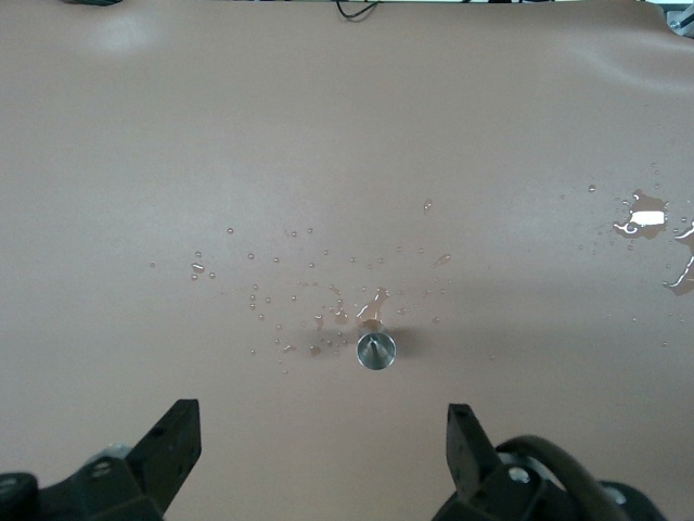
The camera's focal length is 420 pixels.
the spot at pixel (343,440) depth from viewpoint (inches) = 25
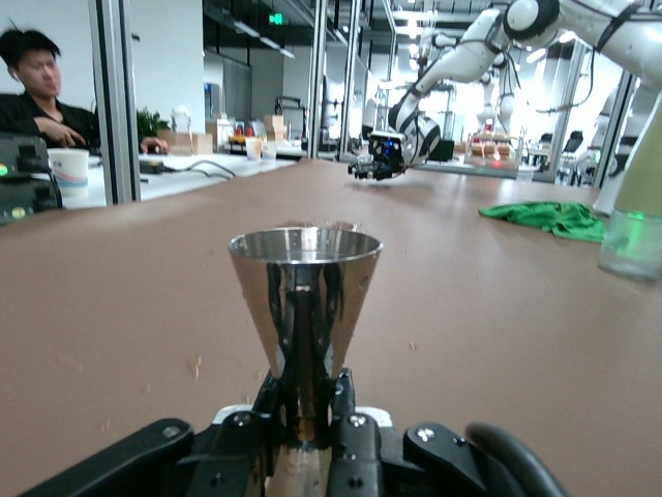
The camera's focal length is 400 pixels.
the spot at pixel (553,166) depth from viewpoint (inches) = 84
